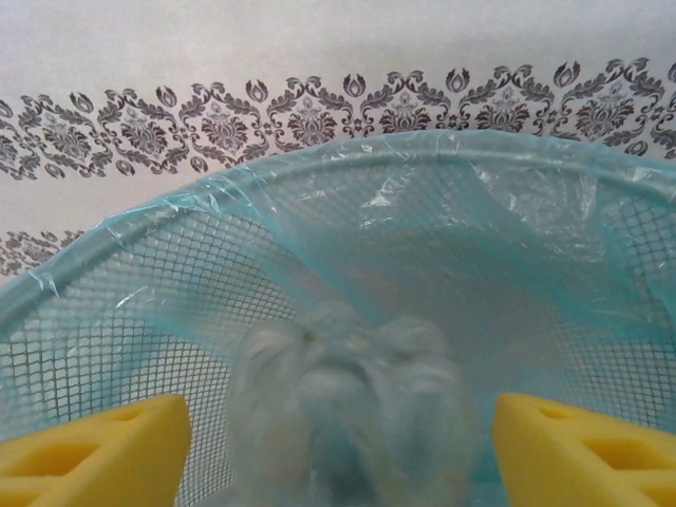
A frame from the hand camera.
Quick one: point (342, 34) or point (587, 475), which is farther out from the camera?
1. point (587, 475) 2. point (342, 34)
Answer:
2.
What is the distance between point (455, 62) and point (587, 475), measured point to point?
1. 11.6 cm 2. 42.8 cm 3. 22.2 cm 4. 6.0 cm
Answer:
3.
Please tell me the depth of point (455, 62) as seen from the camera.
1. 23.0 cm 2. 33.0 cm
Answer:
1.
